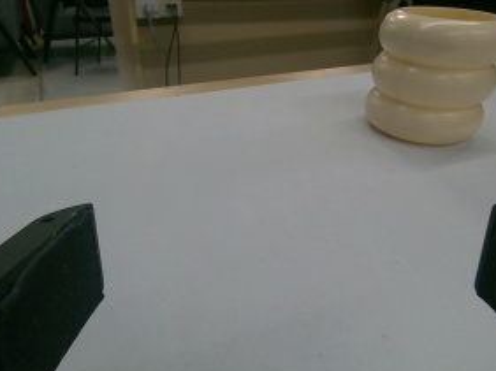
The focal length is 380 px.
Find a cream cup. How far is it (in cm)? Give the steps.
Location: (438, 74)
Opposite edges: (375, 61), (495, 87)
Apparent span = √((495 − 375)² + (87 − 61)²) = 123 px
Actual span ≈ 9.9 cm
Depth = focal length × actual span / apparent span = 380 × 9.9 / 123 = 30.6 cm
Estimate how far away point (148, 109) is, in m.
0.39
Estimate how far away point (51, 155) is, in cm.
30.8
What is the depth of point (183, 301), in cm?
18.4
